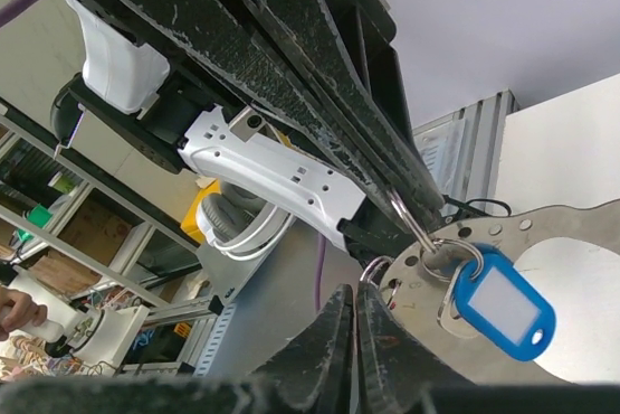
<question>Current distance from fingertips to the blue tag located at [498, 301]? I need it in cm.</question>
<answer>4.6 centimetres</answer>
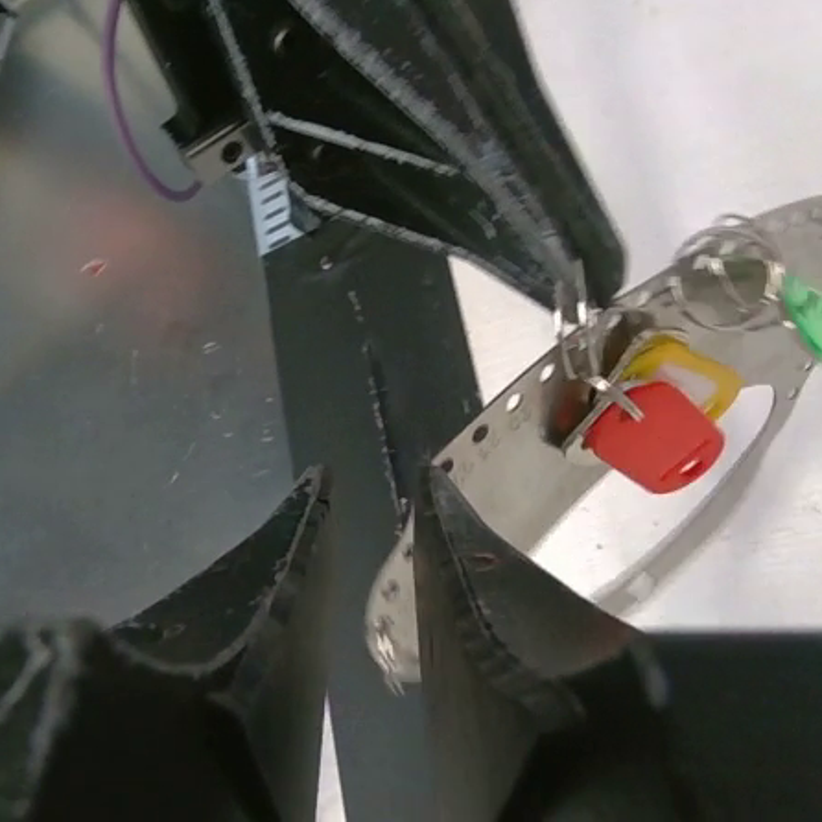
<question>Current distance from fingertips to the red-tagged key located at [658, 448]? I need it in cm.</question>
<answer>6.0 centimetres</answer>
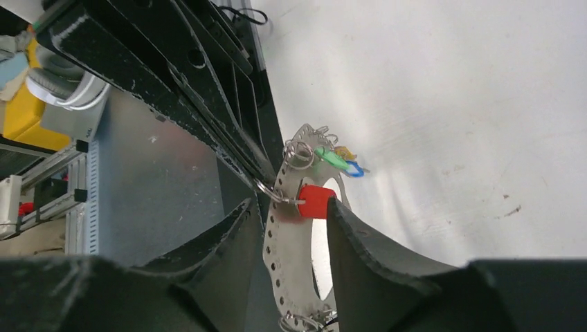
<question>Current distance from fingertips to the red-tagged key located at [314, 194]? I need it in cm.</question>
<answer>4.5 centimetres</answer>
